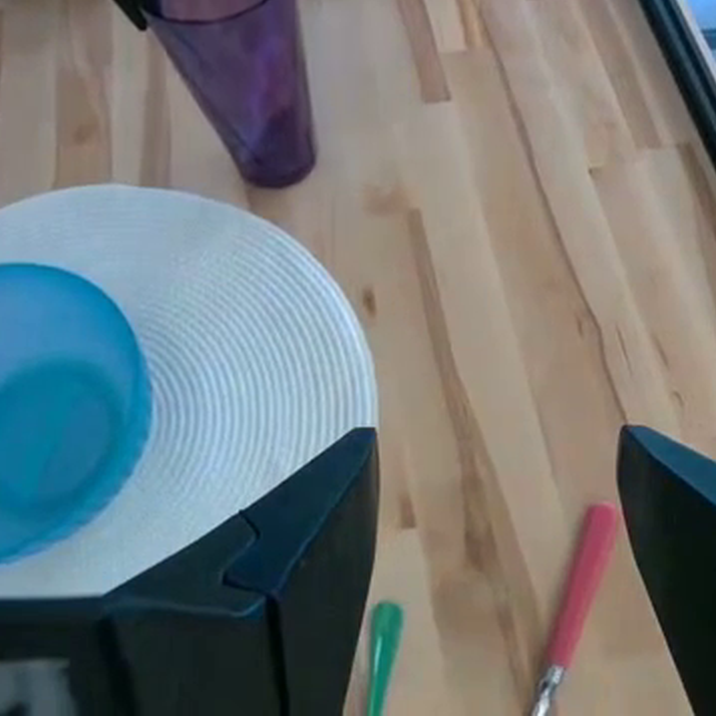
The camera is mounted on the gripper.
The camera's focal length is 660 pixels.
would 40 centimeters of forward travel leave the gripper short of the pink handle at (574, 616)
Options: No | Yes
Answer: No
With respect to the gripper, is the pink handle at (574, 616) located on the left or on the right?
Options: left | right
Answer: right
Before grasping, in my camera's picture, do I need to go up or down to point straight at the pink handle at (574, 616)?
Options: down | up
Answer: down
